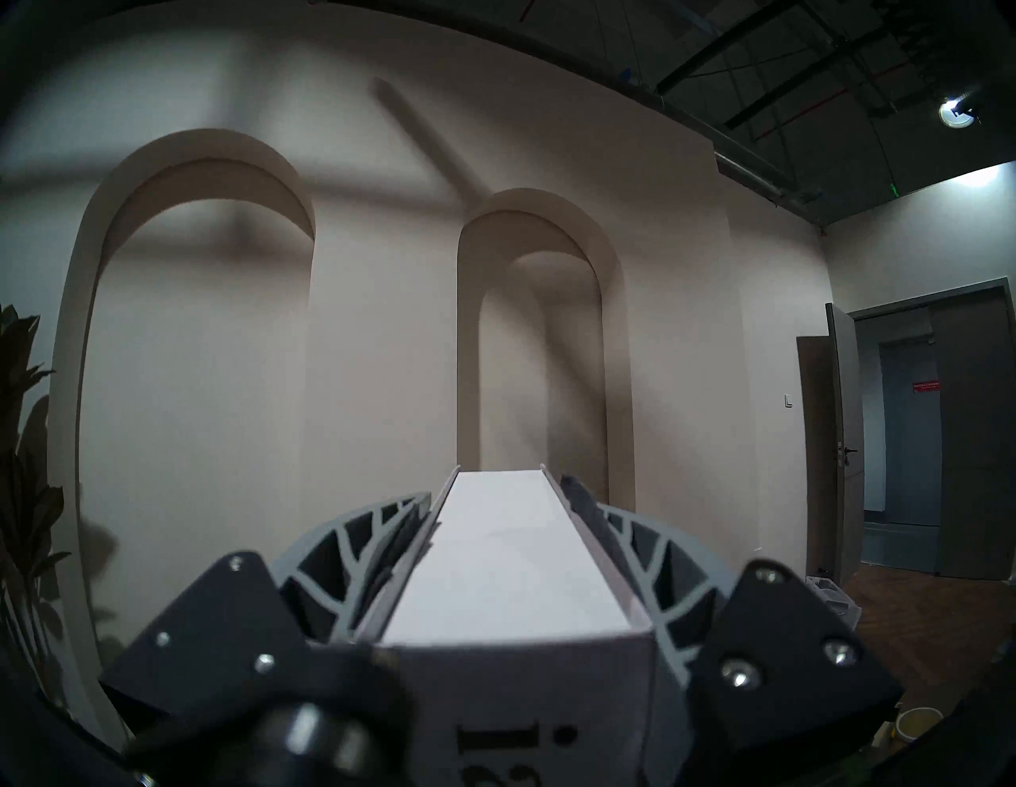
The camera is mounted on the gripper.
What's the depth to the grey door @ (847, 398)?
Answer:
247.0 cm
